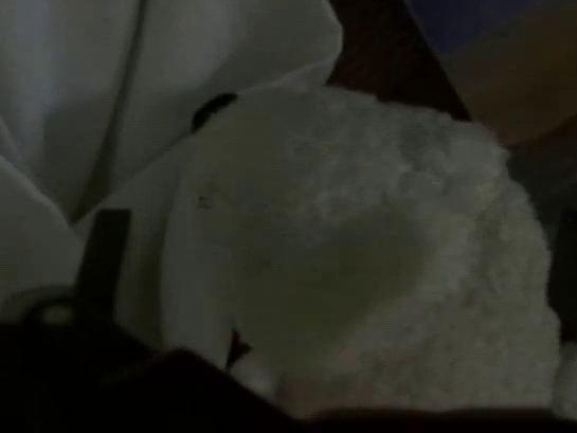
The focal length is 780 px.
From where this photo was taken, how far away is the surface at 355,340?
17.4 centimeters

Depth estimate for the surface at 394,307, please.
17.4 centimeters

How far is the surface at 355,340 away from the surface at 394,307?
1.1 centimeters

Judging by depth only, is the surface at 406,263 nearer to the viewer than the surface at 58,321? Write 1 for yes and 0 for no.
0

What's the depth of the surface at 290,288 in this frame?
17.6 centimeters

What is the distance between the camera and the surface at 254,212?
17.6 centimeters

